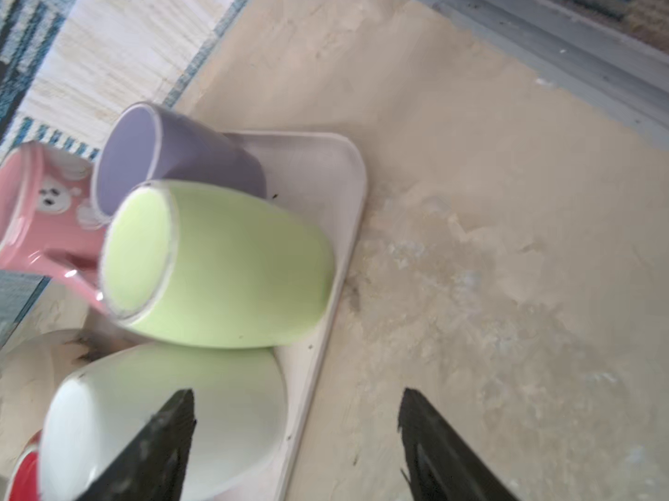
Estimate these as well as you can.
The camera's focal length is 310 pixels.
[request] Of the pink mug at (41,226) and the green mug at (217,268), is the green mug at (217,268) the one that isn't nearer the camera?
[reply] No.
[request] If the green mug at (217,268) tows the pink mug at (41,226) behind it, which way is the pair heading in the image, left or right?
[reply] Right.
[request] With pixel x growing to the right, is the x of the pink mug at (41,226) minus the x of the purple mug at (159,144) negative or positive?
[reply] Negative.
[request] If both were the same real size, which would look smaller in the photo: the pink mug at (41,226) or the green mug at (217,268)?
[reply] The pink mug.
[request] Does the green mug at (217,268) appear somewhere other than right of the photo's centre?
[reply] Yes.
